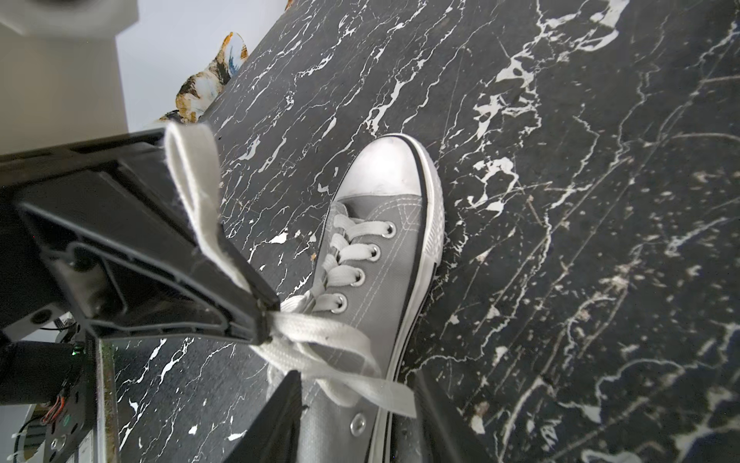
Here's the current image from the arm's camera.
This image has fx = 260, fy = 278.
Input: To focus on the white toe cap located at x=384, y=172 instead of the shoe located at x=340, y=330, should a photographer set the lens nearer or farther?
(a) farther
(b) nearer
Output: a
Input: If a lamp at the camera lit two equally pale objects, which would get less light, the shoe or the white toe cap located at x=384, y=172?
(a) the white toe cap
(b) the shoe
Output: a
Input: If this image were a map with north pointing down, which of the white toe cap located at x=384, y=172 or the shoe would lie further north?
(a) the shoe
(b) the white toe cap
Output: a
